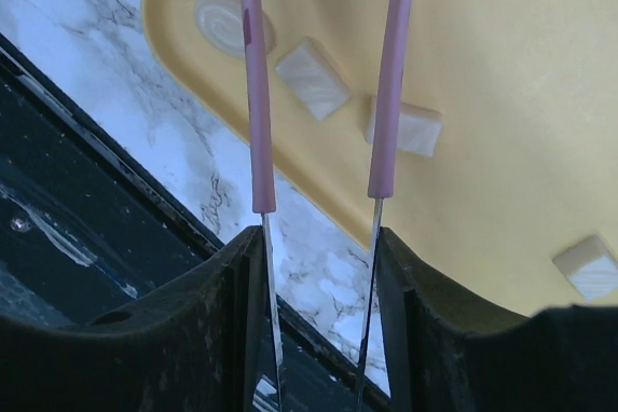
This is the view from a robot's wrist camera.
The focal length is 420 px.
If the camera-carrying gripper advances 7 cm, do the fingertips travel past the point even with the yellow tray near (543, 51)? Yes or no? No.
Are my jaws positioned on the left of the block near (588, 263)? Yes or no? Yes.
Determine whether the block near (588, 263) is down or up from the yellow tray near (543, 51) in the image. Down.
